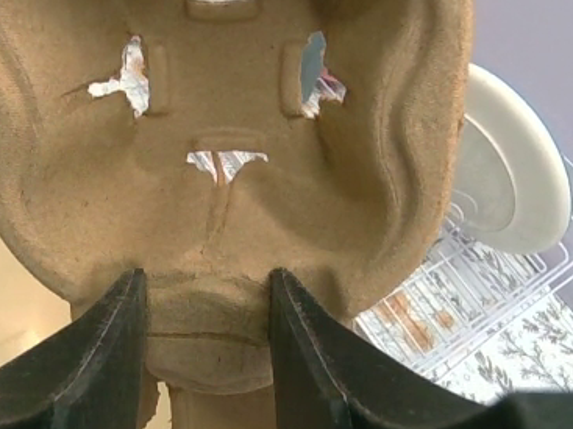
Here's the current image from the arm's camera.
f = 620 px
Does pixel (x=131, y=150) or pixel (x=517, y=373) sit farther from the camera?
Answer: Pixel (x=517, y=373), by depth.
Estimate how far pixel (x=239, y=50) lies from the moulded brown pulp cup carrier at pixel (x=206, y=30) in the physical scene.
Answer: 0.010 m
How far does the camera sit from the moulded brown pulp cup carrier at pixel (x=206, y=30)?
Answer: Its depth is about 0.156 m.
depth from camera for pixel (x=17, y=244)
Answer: I'd estimate 0.137 m.
